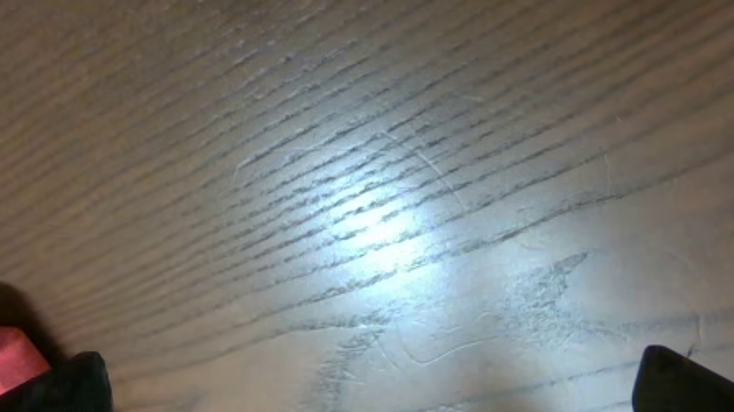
<question>For the surface at (10, 279) and the surface at (697, 179), whose distance to the camera is larger?</question>
<answer>the surface at (10, 279)</answer>
<question>Assess if the surface at (534, 115) is at a larger distance from the camera than the surface at (465, 291).</question>
<answer>no</answer>
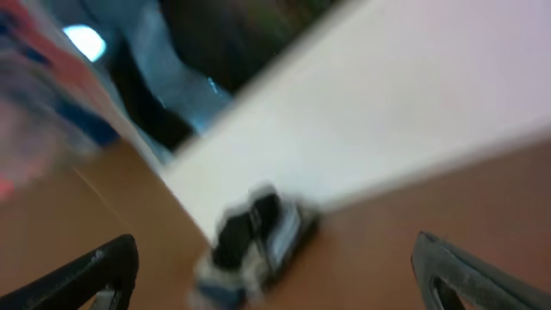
<question>For the surface at (258, 27) and the surface at (49, 238), whose distance to the camera is larger?</question>
<answer>the surface at (49, 238)</answer>
<question>Assess if the surface at (244, 128) is at a larger distance from the camera than the surface at (492, 210).</question>
<answer>yes</answer>
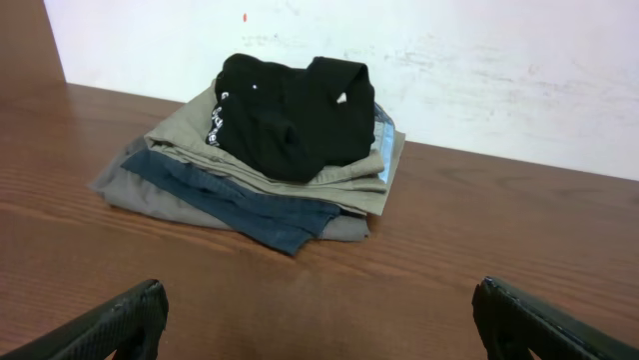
<question>For the surface at (155, 295) and the surface at (307, 296), whose distance to the camera is larger?</question>
<answer>the surface at (307, 296)</answer>
<question>Assess if the surface at (142, 80) is at a larger distance from the camera than the surface at (146, 169).</question>
<answer>yes</answer>
